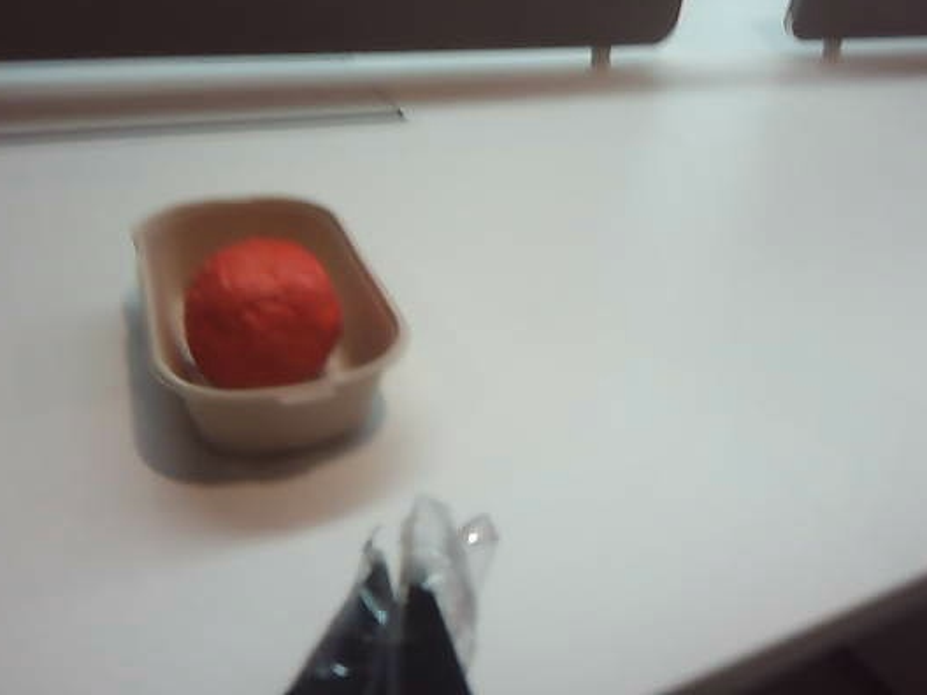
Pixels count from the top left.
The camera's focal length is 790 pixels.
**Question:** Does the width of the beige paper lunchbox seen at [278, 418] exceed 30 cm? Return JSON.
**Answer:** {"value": false}

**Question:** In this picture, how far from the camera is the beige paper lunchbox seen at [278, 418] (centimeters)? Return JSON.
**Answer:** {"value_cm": 34.3}

